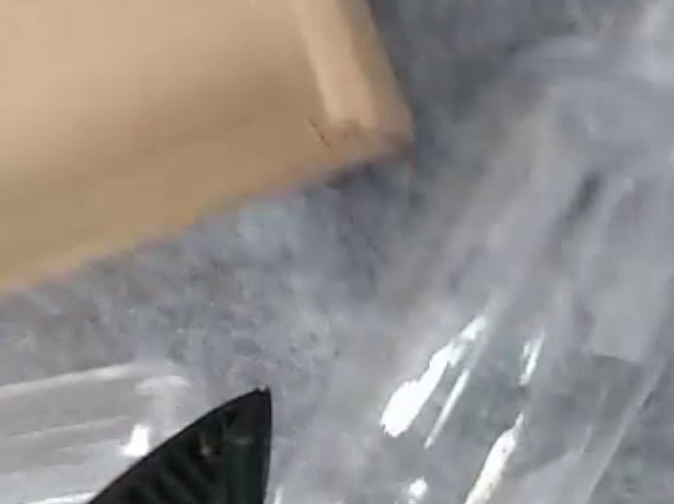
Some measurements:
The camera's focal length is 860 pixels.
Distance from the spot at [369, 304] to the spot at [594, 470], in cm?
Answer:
About 4.9 cm
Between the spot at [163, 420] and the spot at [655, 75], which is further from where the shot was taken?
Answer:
The spot at [163, 420]
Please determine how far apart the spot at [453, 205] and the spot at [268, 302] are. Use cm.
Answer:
About 3.7 cm
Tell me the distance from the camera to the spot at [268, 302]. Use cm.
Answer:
About 15.5 cm
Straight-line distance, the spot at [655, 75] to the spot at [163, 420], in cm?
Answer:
About 10.6 cm
